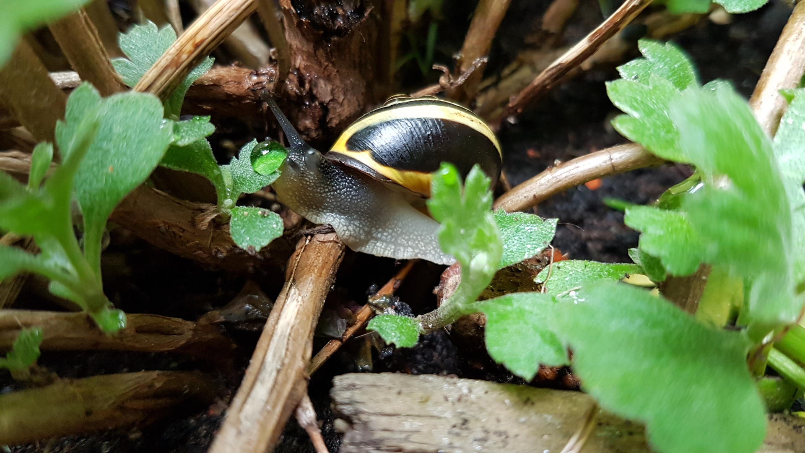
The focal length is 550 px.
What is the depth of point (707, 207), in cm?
3.3
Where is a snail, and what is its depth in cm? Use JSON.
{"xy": [385, 173], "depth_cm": 7.2}
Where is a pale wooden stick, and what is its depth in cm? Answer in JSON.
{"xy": [575, 175], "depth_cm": 6.3}
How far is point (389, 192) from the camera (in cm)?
7.6
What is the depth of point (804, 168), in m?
0.04
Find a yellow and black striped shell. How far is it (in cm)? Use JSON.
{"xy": [418, 142], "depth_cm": 7.2}
